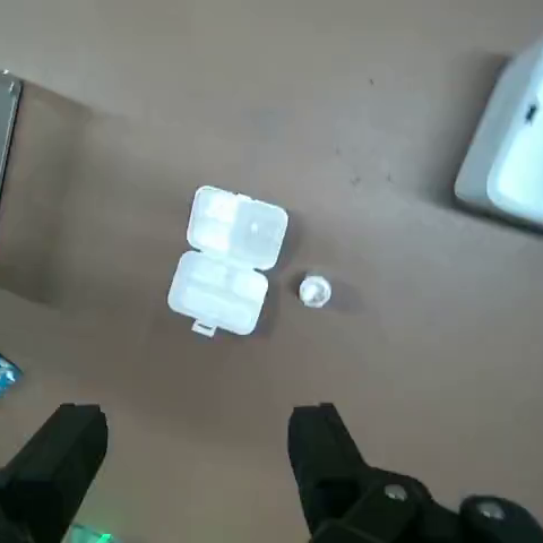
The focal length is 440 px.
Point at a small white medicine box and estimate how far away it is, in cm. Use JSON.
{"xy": [236, 232], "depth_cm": 49.8}
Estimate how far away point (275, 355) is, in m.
0.535
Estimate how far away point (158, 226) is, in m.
0.538
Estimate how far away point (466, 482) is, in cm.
51.1
